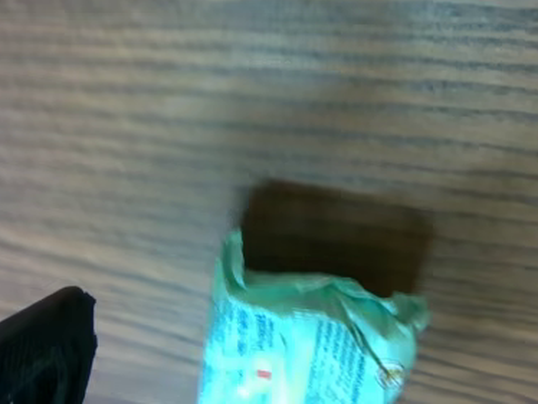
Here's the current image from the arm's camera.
I need to know whether the packet at pixel x=309, y=340 is less than 13 cm from the hand's fingertips.
A: Yes B: No
Answer:
A
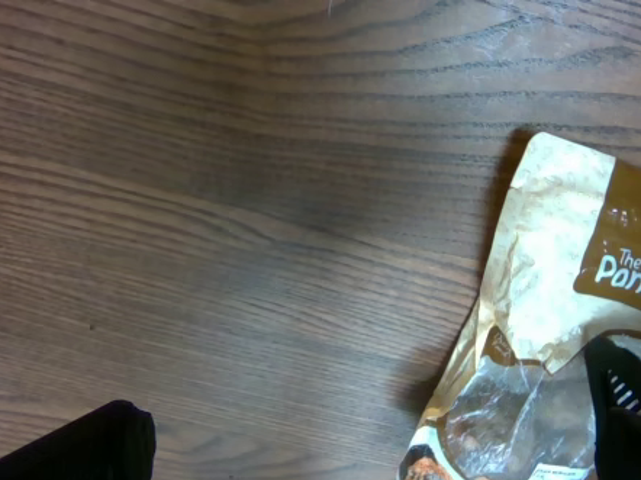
I need to know whether the packet is less than 9.8 cm from the hand's fingertips.
A: Yes B: No
Answer:
B
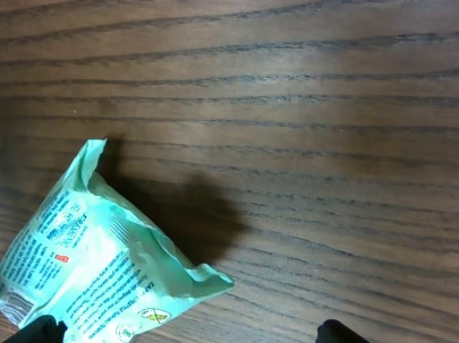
I need to know whether the packet at pixel x=93, y=271 is less than 3 cm from the hand's fingertips.
A: No B: Yes
Answer:
A
